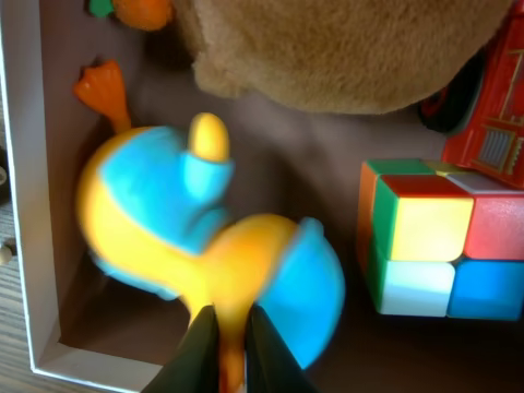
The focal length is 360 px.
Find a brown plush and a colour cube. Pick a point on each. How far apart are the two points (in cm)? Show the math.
Brown plush: at (343, 56), depth ≈ 8.6 cm
Colour cube: at (450, 227), depth ≈ 11.9 cm
Difference in the image plane ≈ 6.4 cm
Depth difference = 11.9 − 8.6 = 3.3 cm
Straight-line distance = √(difference in the image plane² + depth difference²) = √(6.4² + 3.3²) = 7.2 cm
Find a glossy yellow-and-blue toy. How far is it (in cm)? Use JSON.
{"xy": [168, 246], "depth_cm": 10.5}
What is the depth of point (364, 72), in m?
0.087
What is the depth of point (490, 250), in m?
0.120
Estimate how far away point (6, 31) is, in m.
0.082
